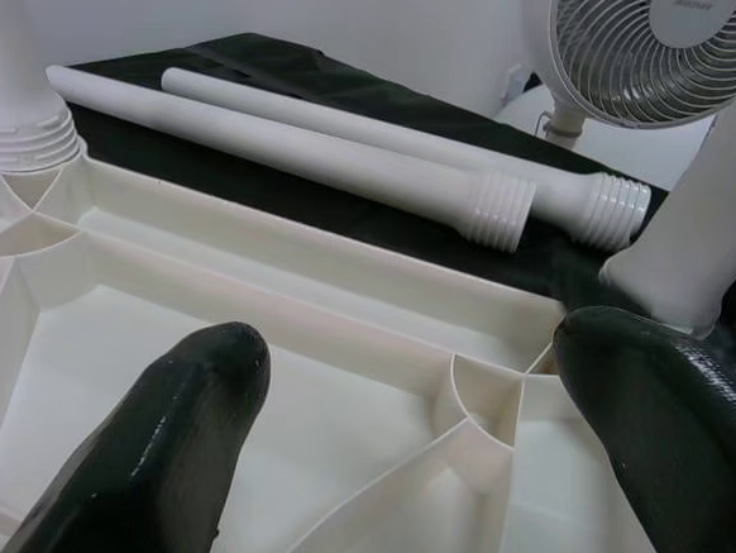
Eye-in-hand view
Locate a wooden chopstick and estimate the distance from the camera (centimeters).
No wooden chopstick in view, so I can't say.
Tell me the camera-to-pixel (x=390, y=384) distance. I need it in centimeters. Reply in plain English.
Seen from the camera, pixel (x=390, y=384) lies at a depth of 23.3cm.
